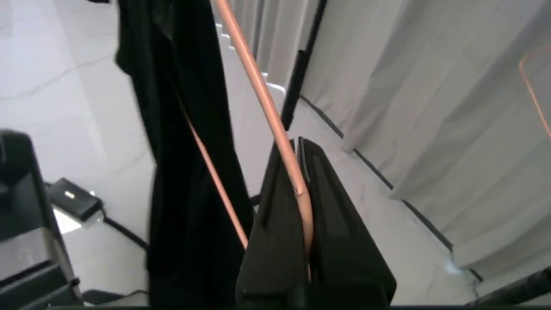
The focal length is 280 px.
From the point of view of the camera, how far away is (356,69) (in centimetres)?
152.1

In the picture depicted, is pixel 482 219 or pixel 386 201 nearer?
pixel 482 219

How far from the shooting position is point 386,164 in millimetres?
1527

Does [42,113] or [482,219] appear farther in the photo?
[42,113]

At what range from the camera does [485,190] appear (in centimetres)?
117.1

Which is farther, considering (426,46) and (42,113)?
(42,113)

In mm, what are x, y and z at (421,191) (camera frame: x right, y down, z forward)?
(736, 181, 1385)

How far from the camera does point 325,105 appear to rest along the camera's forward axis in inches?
71.59

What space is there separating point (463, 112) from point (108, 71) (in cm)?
191.9

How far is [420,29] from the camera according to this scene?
1150 mm

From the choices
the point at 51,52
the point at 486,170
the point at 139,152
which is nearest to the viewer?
the point at 486,170

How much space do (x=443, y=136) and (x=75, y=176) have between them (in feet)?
5.336

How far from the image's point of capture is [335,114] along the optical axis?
1.757 m

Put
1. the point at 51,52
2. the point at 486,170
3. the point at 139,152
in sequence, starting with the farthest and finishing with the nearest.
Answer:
1. the point at 51,52
2. the point at 139,152
3. the point at 486,170

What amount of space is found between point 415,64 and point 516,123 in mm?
449

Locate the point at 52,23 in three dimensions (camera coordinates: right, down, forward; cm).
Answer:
(-156.7, -93.0, 194.3)

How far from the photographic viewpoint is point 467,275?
4.054 feet

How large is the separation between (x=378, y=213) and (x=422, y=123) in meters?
0.484

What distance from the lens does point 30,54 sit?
1.684 meters

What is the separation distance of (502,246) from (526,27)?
805 millimetres

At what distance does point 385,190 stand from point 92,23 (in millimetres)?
2319

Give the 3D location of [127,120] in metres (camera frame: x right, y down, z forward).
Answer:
(-0.769, -0.181, 1.463)

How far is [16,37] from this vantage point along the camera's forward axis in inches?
69.84
